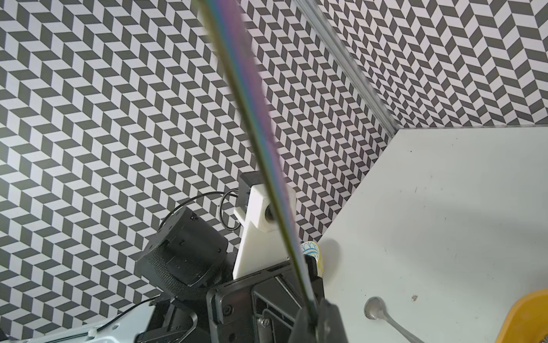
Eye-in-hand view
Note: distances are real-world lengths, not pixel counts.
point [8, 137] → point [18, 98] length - 72 mm
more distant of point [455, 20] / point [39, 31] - point [39, 31]
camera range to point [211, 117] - 657 mm
